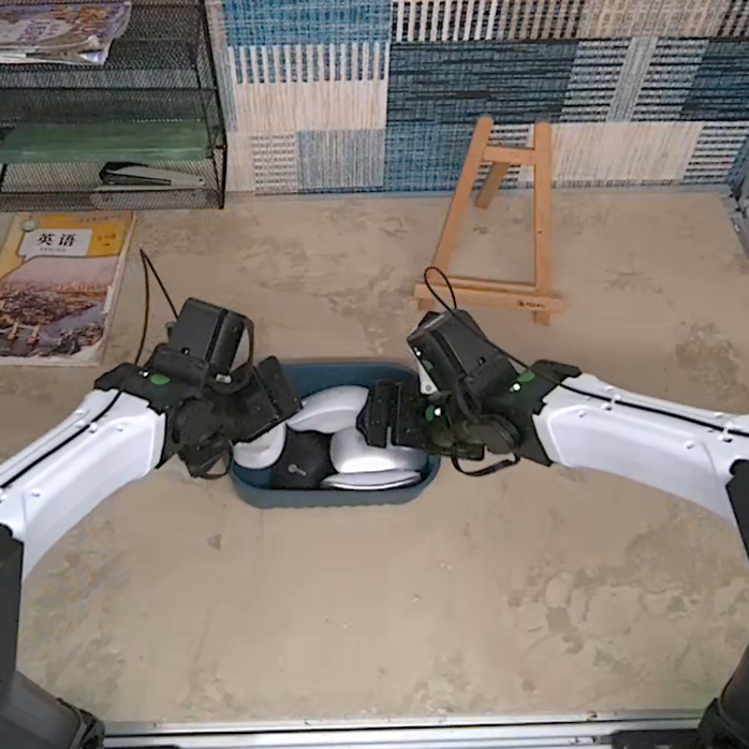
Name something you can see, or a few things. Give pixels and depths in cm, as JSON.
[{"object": "black stapler", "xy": [117, 172], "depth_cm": 111.7}, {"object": "black wire mesh shelf", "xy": [116, 131], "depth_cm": 113.2}]
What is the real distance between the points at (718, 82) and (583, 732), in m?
0.836
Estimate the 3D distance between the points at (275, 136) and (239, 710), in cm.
73.7
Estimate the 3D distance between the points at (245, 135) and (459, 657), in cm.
73.1
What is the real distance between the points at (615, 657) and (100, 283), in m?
0.762
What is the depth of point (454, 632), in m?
0.841
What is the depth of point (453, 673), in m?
0.814
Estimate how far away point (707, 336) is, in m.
1.064
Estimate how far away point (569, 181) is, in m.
1.258
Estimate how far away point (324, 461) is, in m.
0.924
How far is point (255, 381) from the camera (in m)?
0.812
